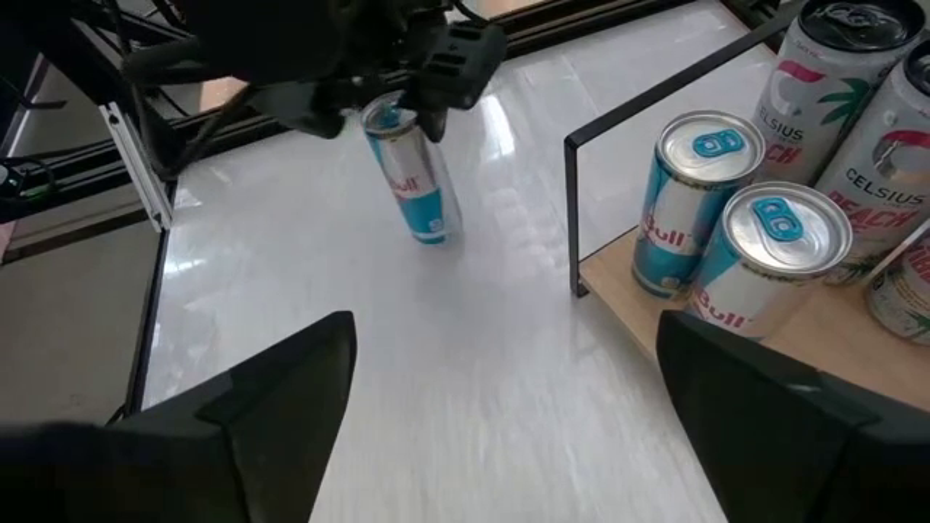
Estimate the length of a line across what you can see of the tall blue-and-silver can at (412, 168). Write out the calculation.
Physical size ≈ 4.8 cm
Edge pixels: (386, 181), (440, 155)
Size in pixels = √((440 − 386)² + (181 − 155)²) = 60 px
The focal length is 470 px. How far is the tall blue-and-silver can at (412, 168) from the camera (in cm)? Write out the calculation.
Depth = focal length × physical size ÷ size in pixels = 470 × 4.8 ÷ 60 = 37.6 cm
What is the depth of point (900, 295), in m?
0.284
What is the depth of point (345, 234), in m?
0.499
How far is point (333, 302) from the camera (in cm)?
45.7
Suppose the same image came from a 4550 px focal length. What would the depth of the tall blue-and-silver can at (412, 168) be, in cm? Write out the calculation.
Depth = focal length × physical size ÷ size in pixels = 4550 × 4.8 ÷ 60 = 364.0 cm
